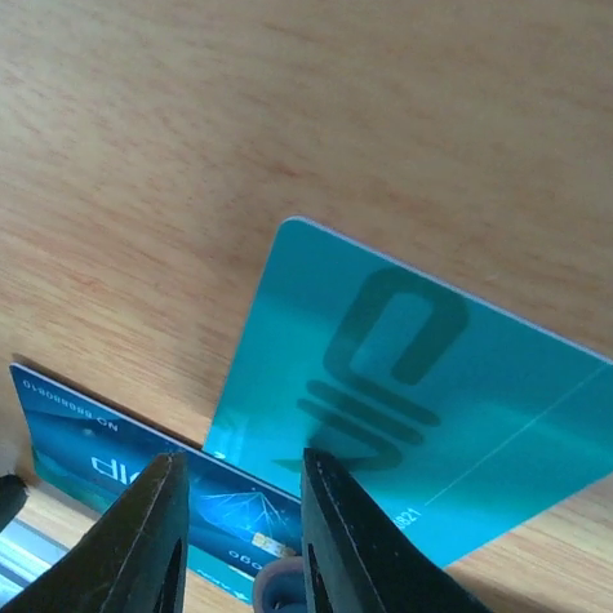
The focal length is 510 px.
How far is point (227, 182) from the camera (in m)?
0.065
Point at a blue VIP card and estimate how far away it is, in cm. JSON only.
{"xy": [92, 451], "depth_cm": 13.7}
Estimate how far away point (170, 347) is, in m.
0.093
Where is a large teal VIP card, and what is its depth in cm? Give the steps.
Pixel: (467, 416)
Edge pixels: (244, 331), (580, 488)
Apparent size = sqrt((580 - 244)^2 + (488 - 331)^2) = 371 px
Real size: about 5.4 cm
Distance from the camera = focal length * real size / apparent size = 510 * 5.4 / 371 = 7.4 cm
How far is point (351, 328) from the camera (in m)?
0.071
